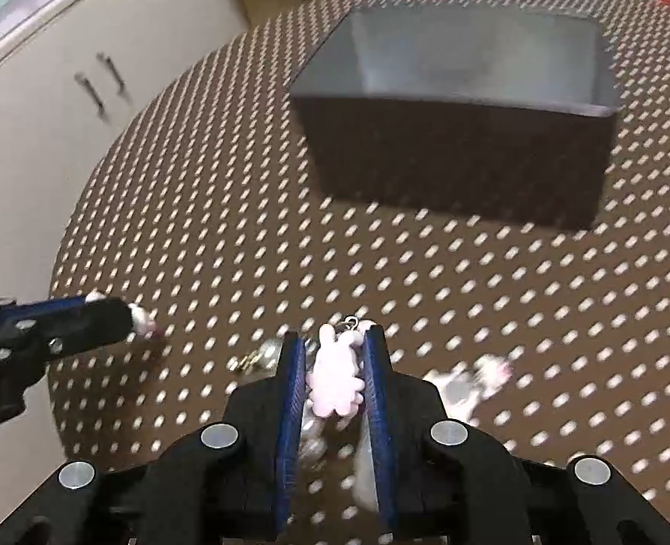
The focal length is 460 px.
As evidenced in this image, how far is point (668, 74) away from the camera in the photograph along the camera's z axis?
0.808 feet

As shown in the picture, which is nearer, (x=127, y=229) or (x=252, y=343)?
(x=252, y=343)

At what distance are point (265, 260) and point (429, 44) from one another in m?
0.14

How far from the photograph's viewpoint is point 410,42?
8.65 inches

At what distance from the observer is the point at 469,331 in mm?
184

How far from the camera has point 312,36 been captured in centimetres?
37.8

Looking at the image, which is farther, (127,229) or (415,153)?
(127,229)

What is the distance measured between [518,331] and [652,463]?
0.08m

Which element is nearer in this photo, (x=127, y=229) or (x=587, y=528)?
(x=587, y=528)

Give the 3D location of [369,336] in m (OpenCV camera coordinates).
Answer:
(0.009, 0.017, 0.119)

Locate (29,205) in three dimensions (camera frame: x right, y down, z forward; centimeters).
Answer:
(-55.0, -11.0, 69.8)

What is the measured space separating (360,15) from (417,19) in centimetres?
3.4

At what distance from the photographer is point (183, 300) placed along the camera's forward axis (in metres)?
0.23

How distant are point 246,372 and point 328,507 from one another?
0.223ft

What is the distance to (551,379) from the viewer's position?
0.535ft

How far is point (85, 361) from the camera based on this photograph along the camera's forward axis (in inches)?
8.66

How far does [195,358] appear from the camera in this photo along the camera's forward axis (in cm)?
20.8

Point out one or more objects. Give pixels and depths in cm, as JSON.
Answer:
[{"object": "pink rabbit charm", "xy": [333, 375], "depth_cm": 12.9}]
